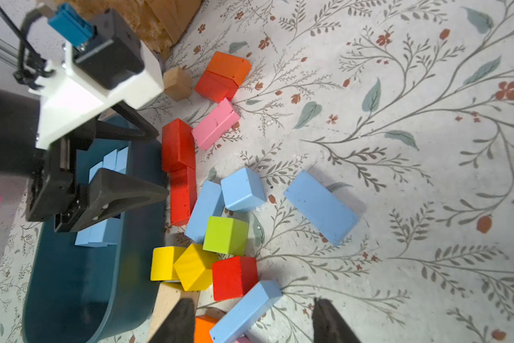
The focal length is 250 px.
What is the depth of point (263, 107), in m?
0.289
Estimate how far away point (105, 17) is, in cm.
15.8
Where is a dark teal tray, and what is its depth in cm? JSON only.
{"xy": [74, 302], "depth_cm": 31.9}
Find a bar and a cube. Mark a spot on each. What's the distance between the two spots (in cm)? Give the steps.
Bar: pixel (244, 313), depth ≈ 19.7 cm
Cube: pixel (243, 189), depth ≈ 23.2 cm
Difference across the image ≈ 9.0 cm
Depth difference = 23.2 − 19.7 = 3.5 cm
Straight-line distance = √(difference across the image² + depth difference²) = √(9.0² + 3.5²) = 9.7 cm
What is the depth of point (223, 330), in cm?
20.2
